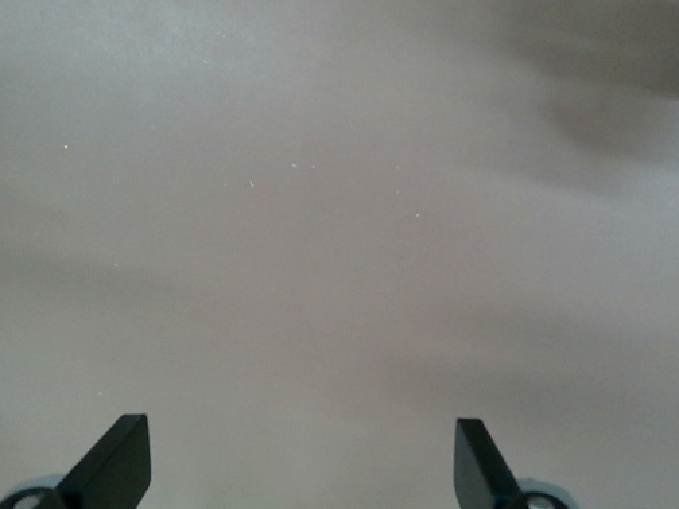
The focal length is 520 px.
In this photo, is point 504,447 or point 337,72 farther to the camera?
point 504,447

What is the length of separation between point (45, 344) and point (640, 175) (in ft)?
2.422

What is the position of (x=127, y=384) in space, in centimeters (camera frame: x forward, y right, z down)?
(66.0, -26.8, 16.4)

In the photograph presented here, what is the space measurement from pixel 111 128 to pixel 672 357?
71.1 centimetres

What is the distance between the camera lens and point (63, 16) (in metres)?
0.572

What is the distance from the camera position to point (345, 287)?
61.9cm

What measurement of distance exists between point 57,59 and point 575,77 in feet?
1.896

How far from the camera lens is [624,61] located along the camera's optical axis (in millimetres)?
551

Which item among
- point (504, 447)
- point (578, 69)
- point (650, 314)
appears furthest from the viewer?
point (504, 447)

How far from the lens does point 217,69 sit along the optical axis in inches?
22.64

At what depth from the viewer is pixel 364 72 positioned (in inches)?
22.35

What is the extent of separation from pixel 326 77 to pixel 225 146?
5.43 inches

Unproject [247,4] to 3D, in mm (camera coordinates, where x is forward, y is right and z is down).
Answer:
(559, -101, -272)

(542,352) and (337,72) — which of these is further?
(542,352)

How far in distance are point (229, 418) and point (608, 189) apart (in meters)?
0.529

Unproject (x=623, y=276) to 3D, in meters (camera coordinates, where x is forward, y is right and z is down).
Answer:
(0.599, 0.328, 0.026)

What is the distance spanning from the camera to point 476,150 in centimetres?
57.9

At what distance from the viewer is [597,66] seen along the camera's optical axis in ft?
1.816

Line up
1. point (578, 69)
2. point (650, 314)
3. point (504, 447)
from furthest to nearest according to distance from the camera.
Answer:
point (504, 447)
point (650, 314)
point (578, 69)

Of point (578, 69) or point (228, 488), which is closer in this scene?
point (578, 69)

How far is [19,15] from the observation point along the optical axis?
574 millimetres

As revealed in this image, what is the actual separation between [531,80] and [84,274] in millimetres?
567

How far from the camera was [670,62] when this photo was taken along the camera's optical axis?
0.548m
